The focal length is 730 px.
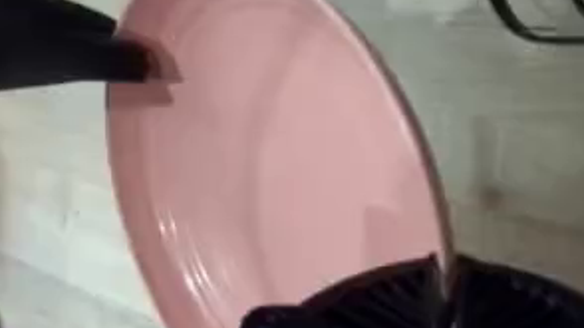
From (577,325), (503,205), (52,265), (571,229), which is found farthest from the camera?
(52,265)

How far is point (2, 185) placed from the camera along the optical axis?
0.77 metres

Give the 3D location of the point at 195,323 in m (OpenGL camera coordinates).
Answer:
(-0.033, -0.055, -0.261)

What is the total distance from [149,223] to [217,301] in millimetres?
39

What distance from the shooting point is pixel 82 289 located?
66.6 cm

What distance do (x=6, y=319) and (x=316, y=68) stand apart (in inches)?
25.85

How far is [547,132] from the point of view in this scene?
0.33 m

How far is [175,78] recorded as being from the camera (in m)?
0.25

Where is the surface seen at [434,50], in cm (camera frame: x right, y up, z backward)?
(7.5, 6.0, -38.1)

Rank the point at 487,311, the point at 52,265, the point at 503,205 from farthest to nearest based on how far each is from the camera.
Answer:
the point at 52,265
the point at 503,205
the point at 487,311

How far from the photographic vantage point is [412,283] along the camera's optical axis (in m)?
0.17

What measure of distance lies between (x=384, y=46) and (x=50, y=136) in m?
0.39

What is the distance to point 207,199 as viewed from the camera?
0.26m

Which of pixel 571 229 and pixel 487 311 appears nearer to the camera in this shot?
pixel 487 311

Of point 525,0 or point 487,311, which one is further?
point 525,0

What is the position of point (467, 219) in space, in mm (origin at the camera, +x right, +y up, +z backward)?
(91, -29, -369)

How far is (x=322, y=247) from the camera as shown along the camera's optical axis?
0.735ft

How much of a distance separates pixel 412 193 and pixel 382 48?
225 mm

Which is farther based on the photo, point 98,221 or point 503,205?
point 98,221

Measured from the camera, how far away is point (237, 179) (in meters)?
0.24

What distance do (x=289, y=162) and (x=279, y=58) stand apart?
3.1cm

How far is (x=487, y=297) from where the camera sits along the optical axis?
6.28 inches

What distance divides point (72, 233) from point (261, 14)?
0.49m
